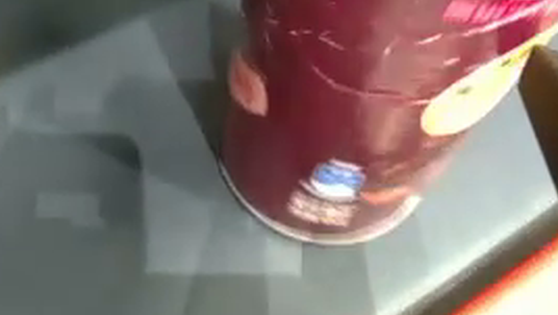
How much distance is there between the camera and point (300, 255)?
0.682 ft

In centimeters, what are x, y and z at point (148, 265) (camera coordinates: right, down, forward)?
(-3.7, 3.1, 19.7)

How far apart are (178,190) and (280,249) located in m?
0.04

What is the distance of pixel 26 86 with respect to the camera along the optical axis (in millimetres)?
209

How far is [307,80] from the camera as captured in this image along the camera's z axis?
0.14 m

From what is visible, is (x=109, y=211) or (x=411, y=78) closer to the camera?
(x=411, y=78)

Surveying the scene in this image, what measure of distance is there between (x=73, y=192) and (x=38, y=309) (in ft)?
0.12

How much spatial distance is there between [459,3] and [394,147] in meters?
0.05

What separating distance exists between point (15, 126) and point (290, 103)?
100mm

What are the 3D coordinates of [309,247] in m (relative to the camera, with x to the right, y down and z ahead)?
(0.009, 0.026, 0.209)

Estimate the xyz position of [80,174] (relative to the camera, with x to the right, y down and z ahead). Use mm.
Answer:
(-60, 5, 202)

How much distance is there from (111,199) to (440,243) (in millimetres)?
101

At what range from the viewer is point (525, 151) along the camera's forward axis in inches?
9.31

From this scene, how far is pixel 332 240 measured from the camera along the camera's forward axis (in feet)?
0.67

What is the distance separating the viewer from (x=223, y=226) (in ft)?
0.68

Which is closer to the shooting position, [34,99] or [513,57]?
[513,57]

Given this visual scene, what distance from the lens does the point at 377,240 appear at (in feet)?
0.70

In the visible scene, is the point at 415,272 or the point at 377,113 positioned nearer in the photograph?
the point at 377,113

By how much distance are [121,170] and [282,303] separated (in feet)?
0.20

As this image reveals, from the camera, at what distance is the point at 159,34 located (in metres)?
0.23

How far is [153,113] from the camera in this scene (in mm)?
215
